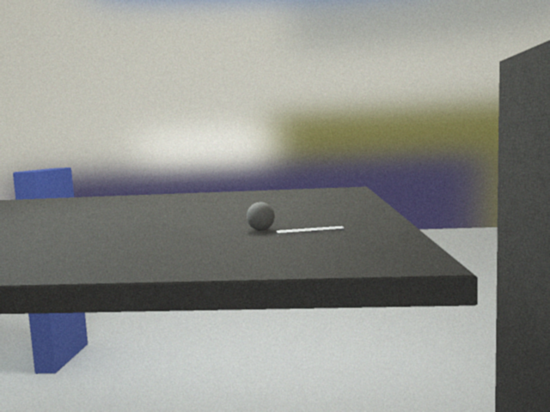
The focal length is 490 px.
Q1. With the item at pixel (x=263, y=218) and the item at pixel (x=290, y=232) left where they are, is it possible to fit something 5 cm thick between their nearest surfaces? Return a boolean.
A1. False

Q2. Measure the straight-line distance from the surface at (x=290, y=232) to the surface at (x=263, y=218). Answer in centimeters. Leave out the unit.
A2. 5

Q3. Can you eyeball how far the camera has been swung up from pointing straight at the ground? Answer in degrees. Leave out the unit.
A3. 83

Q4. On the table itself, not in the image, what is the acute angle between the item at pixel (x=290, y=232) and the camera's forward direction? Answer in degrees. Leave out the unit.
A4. 82

